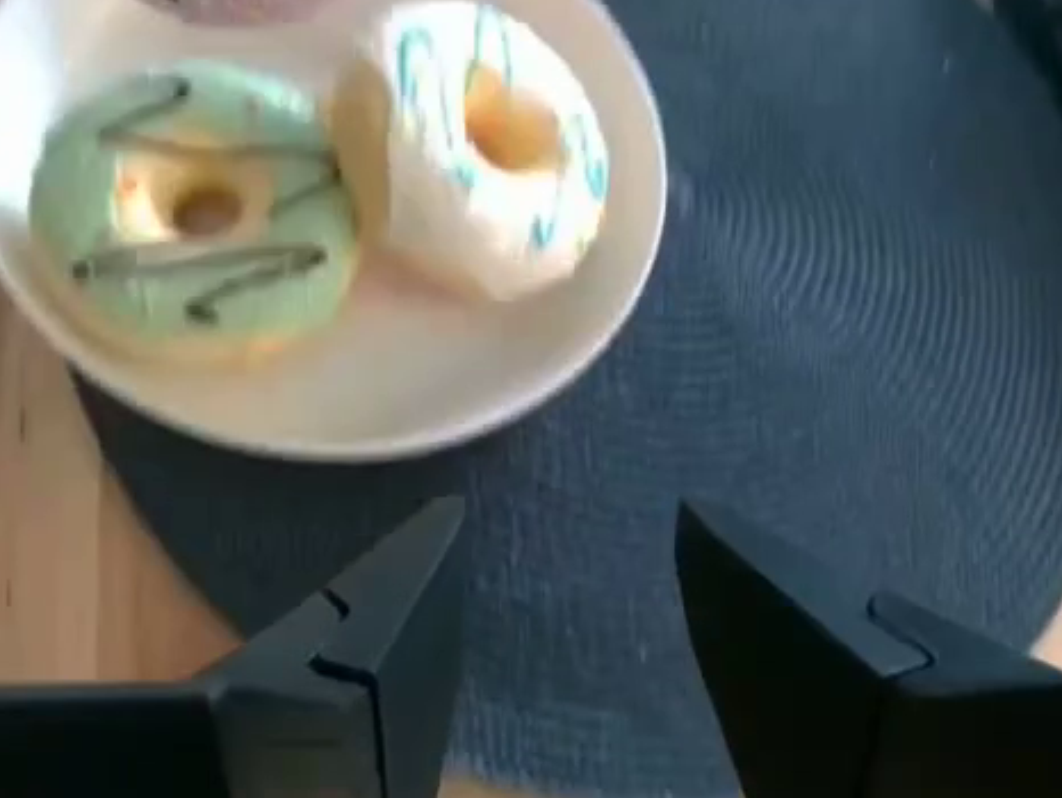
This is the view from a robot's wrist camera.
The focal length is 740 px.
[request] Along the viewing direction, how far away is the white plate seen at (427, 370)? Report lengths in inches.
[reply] The depth is 8.2in.
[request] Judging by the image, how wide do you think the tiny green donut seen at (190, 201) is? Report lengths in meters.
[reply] 0.074m or so.
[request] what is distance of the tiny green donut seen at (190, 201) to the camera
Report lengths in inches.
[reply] About 7.7in.
